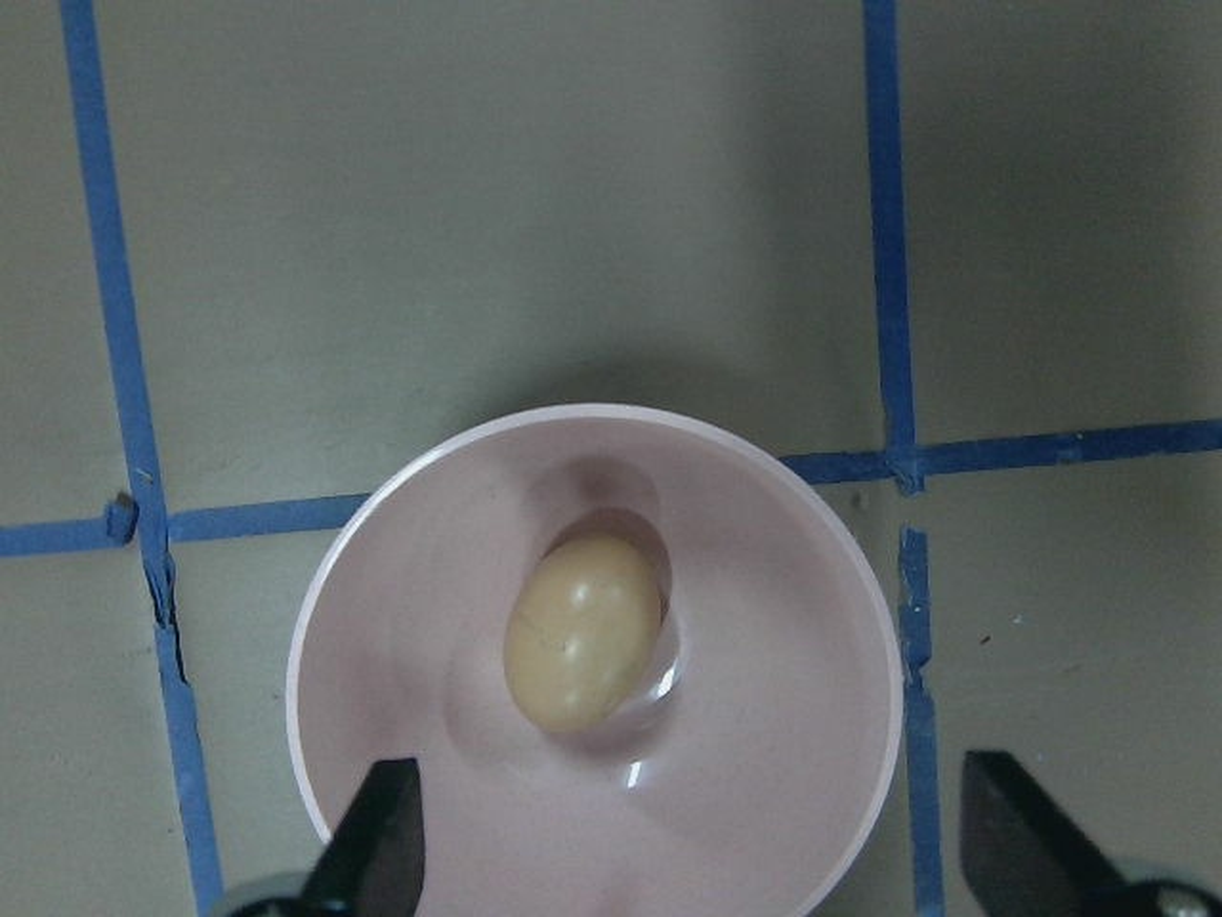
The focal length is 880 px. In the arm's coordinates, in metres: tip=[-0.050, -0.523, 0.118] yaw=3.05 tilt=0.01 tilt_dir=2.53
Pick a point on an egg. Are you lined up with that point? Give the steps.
Egg: at (587, 610)
Spot straight below the gripper: (655, 622)
Gap right in the image ≈ -0.020 m
Gap up in the image ≈ 0.006 m
Image right, in the arm's axes = (cos(yaw), sin(yaw)) = (cos(3.05), sin(3.05)) = (-0.996, 0.091)
Image up, in the arm's axes = (-sin(yaw), cos(yaw)) = (-0.091, -0.996)
Move = gap right × image right + gap up × image up = -0.020 × (-0.996, 0.091) + 0.006 × (-0.091, -0.996) = (0.019, -0.008) m
Target = tip + move = (-0.050, -0.523) + (0.019, -0.008) = (-0.031, -0.531) m
Distance to move = √(0.019² + (-0.008)²) = 0.021 m
Lined up (within 0.02 m)? 0.021 ≥ 0.02, so no
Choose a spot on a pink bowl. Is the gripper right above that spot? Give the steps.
Pink bowl: at (728, 793)
Spot straight below the gripper: (655, 622)
Gap right in the image ≈ 0.020 m
Gap up in the image ≈ -0.045 m
Image right, in the arm's axes = (cos(yaw), sin(yaw)) = (cos(3.05), sin(3.05)) = (-0.996, 0.091)
Image up, in the arm's axes = (-sin(yaw), cos(yaw)) = (-0.091, -0.996)
Move = gap right × image right + gap up × image up = 0.020 × (-0.996, 0.091) + (-0.045) × (-0.091, -0.996) = (-0.016, 0.047) m
Target = tip + move = (-0.050, -0.523) + (-0.016, 0.047) = (-0.066, -0.476) m
Distance to move = √((-0.016)² + 0.047²) = 0.050 m
Lined up (within 0.02 m)? 0.050 ≥ 0.02, so no
